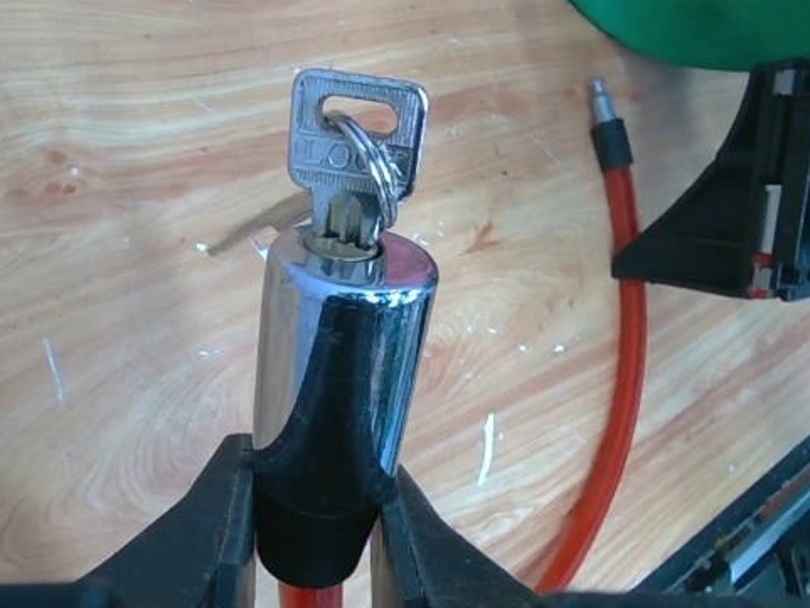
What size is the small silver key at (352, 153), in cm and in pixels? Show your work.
Physical size ≈ 2.1 cm
Endpoints: (341, 237), (363, 77)
Size in pixels = √((363 − 341)² + (237 − 77)²) = 162 px
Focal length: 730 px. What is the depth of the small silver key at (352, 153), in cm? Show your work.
Distance from the camera = focal length × physical size ÷ size in pixels = 730 × 2.1 ÷ 162 = 9.5 cm
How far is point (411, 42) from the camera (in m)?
0.334
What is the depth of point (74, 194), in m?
0.251
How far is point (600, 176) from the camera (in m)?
0.398
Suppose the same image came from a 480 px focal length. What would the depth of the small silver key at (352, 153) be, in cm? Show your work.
Distance from the camera = focal length × physical size ÷ size in pixels = 480 × 2.1 ÷ 162 = 6.2 cm
